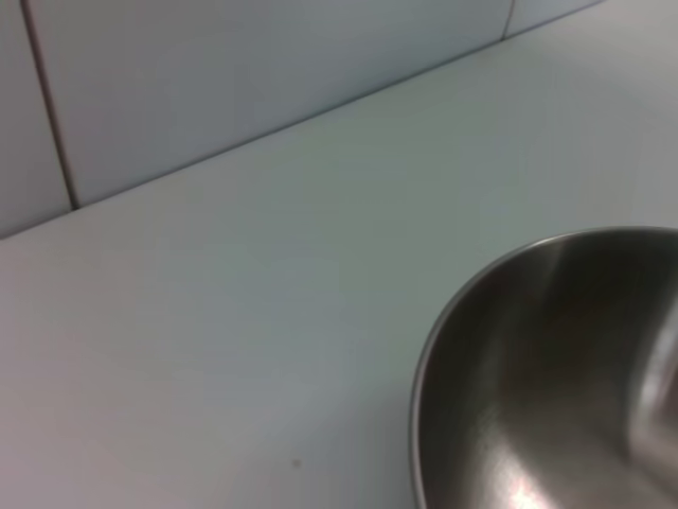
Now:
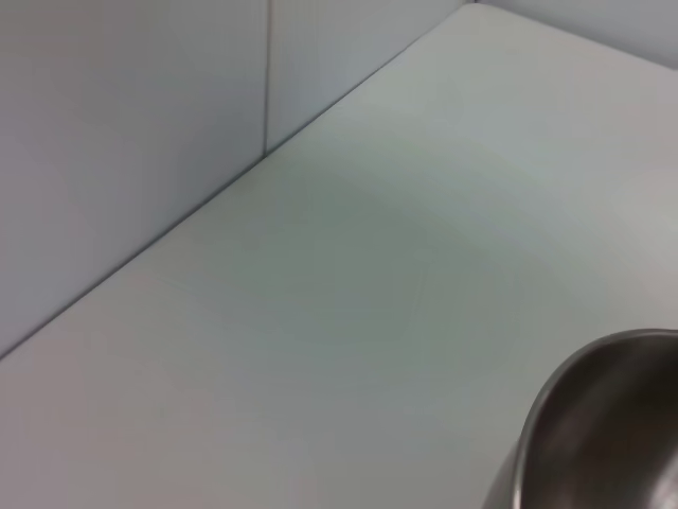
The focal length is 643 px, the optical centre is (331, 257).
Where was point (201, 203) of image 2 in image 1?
[446, 61]
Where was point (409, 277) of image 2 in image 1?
[631, 138]
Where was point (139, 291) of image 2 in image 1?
[393, 107]
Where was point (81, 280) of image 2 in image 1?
[351, 87]
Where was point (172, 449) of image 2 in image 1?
[416, 205]
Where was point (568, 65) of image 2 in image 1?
out of view
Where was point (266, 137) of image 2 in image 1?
[508, 23]
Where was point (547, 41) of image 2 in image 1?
out of view
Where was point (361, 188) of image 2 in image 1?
[591, 73]
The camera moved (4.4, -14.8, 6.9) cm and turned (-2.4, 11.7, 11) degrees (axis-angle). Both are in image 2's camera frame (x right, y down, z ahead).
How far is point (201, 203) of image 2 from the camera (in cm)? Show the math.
Match in image 1: (446, 61)
Lens distortion: small
Without the rotation = (446, 61) rotated by (2.4, -11.7, -11) degrees = (273, 27)
Shift in y = 27 − 203 = -176 px
Pixels from centre = 27 − 257 = -230 px
Depth = (focal length × move down − pixels from centre × move ahead) ÷ shift = (643 × (-14.8) − (-230) × 6.9) ÷ (-176) = (-9516.4 − (-1587)) ÷ (-176) = -7929.4 ÷ (-176) = 45.1 cm
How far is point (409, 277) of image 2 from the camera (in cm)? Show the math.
Match in image 1: (631, 138)
Lens distortion: small
Without the rotation = (631, 138) rotated by (2.4, -11.7, -11) degrees = (458, 79)
Shift in y = 79 − 277 = -198 px
Pixels from centre = 79 − 257 = -178 px
Depth = (focal length × move down − pixels from centre × move ahead) ÷ shift = (643 × (-14.8) − (-178) × 6.9) ÷ (-198) = (-9516.4 − (-1228.2)) ÷ (-198) = -8288.2 ÷ (-198) = 41.9 cm
